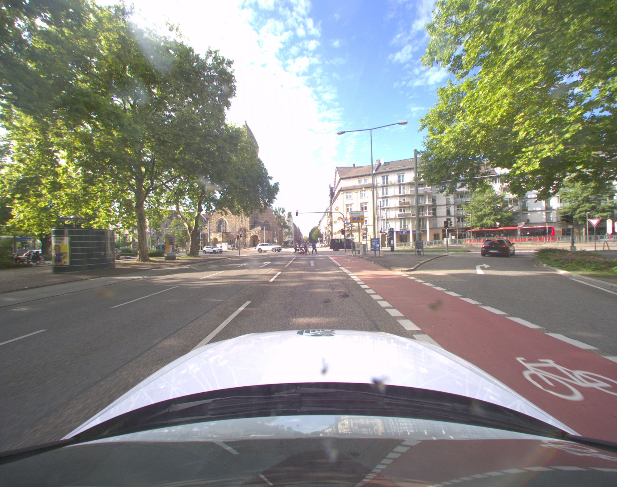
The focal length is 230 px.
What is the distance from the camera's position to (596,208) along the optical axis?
134ft

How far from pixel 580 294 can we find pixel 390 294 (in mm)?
4968

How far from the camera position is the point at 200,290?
776 centimetres

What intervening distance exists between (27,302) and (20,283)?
18.1ft

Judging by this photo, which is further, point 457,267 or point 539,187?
point 539,187

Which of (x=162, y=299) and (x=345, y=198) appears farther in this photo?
(x=345, y=198)

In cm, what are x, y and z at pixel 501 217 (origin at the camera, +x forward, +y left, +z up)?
(4488, -3671, 480)

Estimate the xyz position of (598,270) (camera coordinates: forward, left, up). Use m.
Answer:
(9.93, -12.30, -1.21)

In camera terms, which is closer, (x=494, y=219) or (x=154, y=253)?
(x=154, y=253)

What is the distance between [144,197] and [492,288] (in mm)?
26133

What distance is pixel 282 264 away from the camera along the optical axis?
1571 cm

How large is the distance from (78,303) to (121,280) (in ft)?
19.5

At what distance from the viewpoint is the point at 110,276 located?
1364 cm

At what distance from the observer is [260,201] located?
111 ft

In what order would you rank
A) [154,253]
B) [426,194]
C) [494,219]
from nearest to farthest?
[154,253], [494,219], [426,194]

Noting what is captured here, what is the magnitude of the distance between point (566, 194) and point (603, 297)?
58091 mm

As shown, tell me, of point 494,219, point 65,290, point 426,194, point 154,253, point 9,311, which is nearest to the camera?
point 9,311

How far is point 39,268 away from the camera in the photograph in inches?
707

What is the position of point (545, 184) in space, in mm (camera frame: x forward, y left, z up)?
(18020, -18181, 4469)

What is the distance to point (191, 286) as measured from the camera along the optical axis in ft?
28.6

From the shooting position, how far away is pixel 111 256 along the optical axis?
16.3m

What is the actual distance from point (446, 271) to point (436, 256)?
8.12 m

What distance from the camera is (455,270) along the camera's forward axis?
36.4 ft
